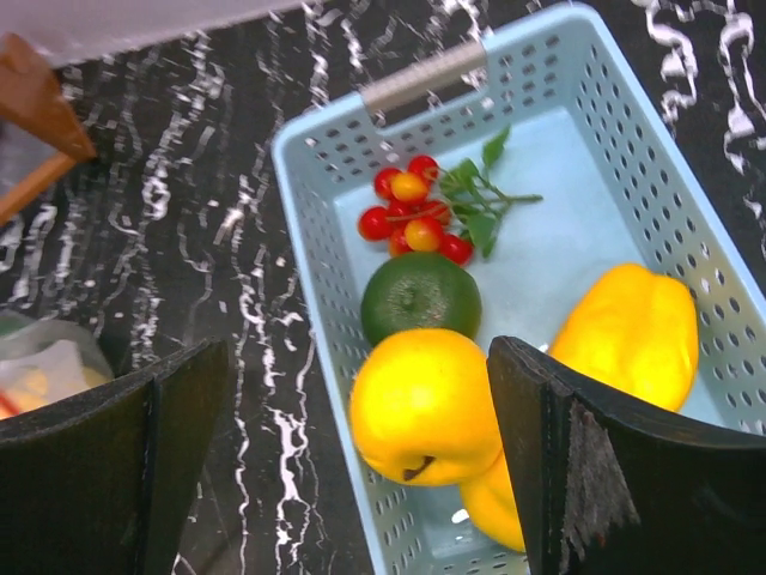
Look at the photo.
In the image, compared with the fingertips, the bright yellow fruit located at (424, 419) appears lower.
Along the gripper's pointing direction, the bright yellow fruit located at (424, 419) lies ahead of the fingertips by 0.6 cm.
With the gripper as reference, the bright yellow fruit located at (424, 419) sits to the right.
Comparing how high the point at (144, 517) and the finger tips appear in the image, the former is lower.
